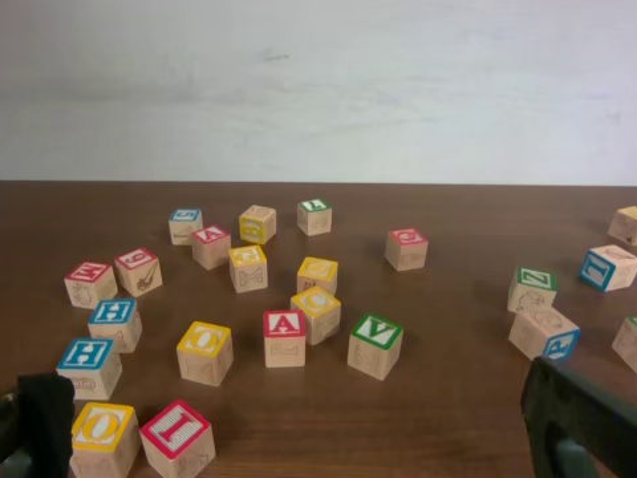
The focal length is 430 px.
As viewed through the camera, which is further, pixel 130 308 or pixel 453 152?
pixel 453 152

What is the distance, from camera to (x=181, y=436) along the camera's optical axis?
0.768 feet

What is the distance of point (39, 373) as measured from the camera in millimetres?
303

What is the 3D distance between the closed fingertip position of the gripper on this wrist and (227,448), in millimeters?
200

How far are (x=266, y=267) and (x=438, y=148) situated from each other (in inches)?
13.19

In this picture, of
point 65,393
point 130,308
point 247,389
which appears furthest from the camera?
point 130,308

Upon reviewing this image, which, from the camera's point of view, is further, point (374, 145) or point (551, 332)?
point (374, 145)

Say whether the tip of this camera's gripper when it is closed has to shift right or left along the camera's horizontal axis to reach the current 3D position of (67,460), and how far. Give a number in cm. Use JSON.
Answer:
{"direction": "left", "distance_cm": 4.2}

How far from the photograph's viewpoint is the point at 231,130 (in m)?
0.580

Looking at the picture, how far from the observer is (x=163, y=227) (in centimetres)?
50.0

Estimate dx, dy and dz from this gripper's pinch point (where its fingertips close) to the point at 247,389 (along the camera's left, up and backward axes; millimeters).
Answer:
(42, -73, -208)

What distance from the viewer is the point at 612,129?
23.71 inches

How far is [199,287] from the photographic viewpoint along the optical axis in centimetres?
40.3

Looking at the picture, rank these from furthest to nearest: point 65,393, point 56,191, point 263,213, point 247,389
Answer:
point 56,191
point 263,213
point 247,389
point 65,393

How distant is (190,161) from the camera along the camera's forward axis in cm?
59.8

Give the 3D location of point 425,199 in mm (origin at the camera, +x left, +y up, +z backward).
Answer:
(-141, 52, -590)

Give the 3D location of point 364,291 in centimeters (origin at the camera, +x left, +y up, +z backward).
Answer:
(-4.2, -4.9, -40.9)

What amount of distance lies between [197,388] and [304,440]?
0.281ft

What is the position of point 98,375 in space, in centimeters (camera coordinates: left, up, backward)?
(14.5, -9.0, -27.2)

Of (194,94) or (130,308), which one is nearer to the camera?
(130,308)

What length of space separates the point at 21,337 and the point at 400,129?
1.615ft

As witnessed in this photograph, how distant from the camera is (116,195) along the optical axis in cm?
56.8

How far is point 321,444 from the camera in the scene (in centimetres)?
27.0

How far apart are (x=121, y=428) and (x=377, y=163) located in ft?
1.560

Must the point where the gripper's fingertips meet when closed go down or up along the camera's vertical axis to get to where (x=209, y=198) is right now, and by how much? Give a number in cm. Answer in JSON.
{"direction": "up", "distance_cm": 8.8}

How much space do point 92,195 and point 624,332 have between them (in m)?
0.600

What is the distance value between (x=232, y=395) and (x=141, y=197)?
1.191ft
